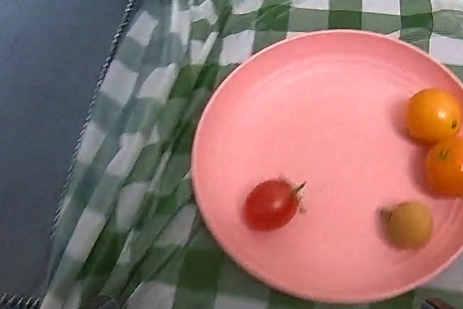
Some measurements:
Q: If the image were wrongly displayed as its mirror image, which way would one look from the red tomato at x=270, y=204 to find the greenish-brown fruit at x=408, y=224, right or left?
A: Left.
Q: In image pixels, stepping by dx = x of the red tomato at x=270, y=204 minus x of the greenish-brown fruit at x=408, y=224 moves you which way, left or right?
A: Left.
